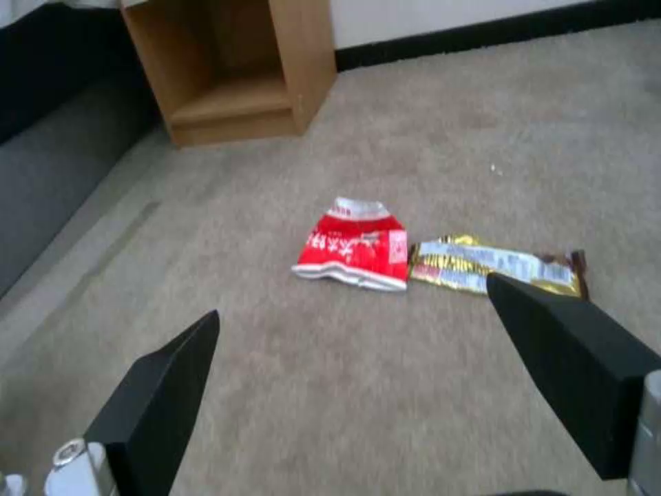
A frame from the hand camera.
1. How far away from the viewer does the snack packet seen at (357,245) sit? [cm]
Somewhere near 46.7 cm.
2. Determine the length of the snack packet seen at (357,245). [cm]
14.5 cm or so.
